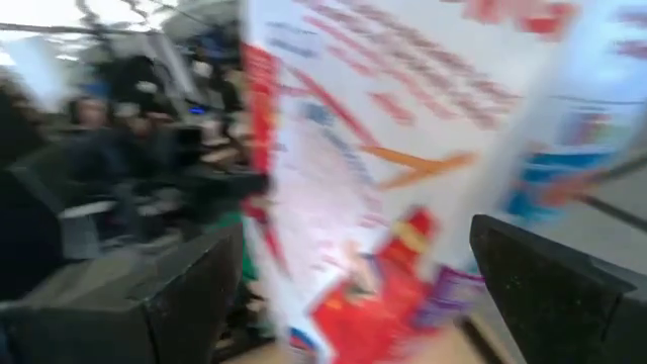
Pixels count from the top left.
Question: From the camera, how far is point (x=219, y=173)? In metres, please. No need to be exact. Digits only.
Answer: 0.3

Question: Relative to the camera, is point (x=481, y=236) nearer than point (x=167, y=30)? Yes or no?
Answer: yes

Question: What's nearer the camera in this picture, point (x=643, y=145) or point (x=639, y=217)?
Answer: point (x=639, y=217)

